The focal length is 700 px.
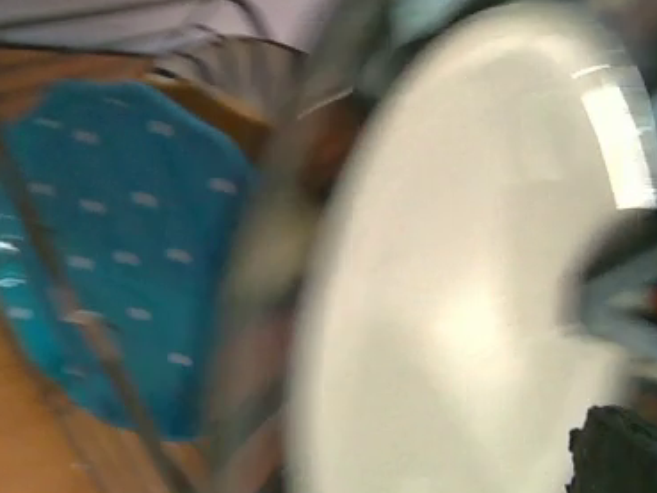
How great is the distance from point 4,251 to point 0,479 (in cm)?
12.4

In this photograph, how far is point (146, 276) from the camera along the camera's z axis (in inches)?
13.84

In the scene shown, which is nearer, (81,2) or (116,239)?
(116,239)

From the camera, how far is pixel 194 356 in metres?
0.356

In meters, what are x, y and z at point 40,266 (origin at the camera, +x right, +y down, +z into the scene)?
(-0.160, 0.011, 0.372)

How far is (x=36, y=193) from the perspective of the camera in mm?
362

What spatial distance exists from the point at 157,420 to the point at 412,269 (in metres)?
0.246

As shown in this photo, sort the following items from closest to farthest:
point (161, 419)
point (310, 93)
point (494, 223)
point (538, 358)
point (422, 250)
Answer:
point (310, 93), point (422, 250), point (494, 223), point (538, 358), point (161, 419)

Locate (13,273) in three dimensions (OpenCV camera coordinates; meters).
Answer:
(-0.182, 0.016, 0.385)

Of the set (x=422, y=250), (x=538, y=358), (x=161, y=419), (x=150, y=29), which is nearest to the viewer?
(x=422, y=250)

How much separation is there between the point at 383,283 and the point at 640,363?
0.133 m

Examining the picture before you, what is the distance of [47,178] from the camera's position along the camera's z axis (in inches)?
14.06

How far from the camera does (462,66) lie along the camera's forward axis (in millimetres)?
161

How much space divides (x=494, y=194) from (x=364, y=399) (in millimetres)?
67

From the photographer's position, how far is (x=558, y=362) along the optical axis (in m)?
0.230

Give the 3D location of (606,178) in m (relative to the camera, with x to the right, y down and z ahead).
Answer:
(0.084, -0.021, 0.225)

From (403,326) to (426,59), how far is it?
6.3 cm

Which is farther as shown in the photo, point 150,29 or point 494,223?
point 150,29

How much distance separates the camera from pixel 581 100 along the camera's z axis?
0.674 feet

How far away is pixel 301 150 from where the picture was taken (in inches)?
4.88

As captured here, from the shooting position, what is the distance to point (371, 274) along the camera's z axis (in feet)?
0.511

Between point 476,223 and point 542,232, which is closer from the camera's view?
point 476,223

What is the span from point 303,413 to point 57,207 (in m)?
0.265
